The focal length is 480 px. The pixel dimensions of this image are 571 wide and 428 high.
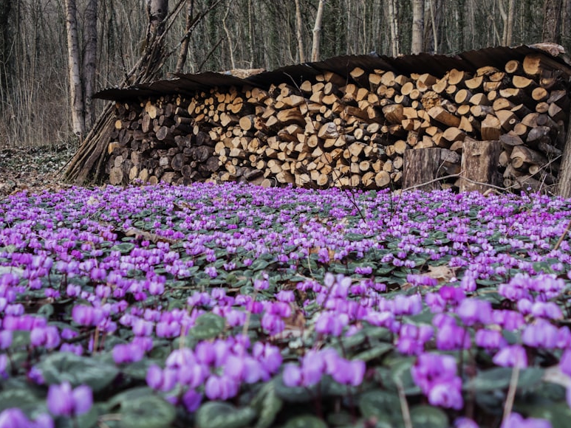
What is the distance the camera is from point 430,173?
616 cm

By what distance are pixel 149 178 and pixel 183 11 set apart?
1721 centimetres

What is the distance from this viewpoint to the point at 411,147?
663 centimetres

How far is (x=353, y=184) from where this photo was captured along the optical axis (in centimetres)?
706

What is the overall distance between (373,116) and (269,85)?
5.95 ft

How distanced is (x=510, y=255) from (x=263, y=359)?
2.25 m

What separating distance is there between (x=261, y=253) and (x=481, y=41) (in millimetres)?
27201

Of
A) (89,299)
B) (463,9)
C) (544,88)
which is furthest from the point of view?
(463,9)

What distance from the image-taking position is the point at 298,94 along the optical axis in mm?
7448

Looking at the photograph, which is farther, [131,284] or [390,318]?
[131,284]

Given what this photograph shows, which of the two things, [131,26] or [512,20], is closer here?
[512,20]

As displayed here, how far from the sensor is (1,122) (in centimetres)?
1747

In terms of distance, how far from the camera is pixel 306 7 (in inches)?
773

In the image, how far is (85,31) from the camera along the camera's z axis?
1375cm

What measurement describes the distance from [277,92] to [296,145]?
90cm

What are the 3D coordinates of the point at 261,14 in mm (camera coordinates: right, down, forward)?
(-1015, -8491, 20525)

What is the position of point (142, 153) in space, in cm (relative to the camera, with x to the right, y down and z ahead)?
(-270, -115, 901)

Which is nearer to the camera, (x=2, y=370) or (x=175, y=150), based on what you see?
(x=2, y=370)

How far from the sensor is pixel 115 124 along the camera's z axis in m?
9.34

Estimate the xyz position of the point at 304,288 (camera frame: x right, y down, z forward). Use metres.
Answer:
(0.08, 0.33, 2.11)

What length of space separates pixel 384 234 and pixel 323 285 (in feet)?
4.93

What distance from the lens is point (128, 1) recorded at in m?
21.5

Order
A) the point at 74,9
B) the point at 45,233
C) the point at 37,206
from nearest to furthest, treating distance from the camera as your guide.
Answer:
the point at 45,233
the point at 37,206
the point at 74,9
